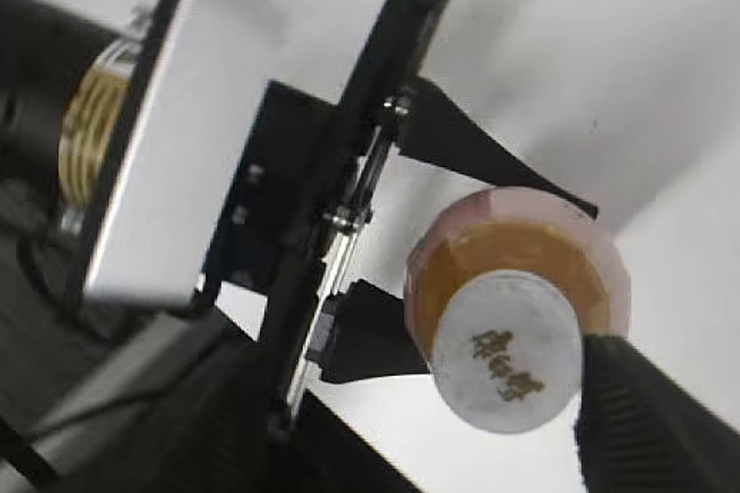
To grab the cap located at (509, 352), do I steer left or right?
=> right
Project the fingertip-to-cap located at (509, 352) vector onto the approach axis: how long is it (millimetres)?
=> 10
